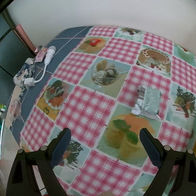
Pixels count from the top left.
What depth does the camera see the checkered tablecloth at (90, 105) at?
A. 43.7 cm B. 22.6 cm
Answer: B.
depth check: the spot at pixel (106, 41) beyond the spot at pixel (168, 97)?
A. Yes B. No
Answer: A.
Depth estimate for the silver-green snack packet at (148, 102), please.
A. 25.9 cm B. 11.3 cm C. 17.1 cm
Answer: C.
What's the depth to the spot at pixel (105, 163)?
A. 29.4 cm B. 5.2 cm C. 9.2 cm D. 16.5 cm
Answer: D.
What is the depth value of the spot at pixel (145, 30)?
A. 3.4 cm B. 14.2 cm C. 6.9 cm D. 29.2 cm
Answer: D.
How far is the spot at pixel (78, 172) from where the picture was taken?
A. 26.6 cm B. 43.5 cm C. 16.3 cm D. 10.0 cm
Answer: C.
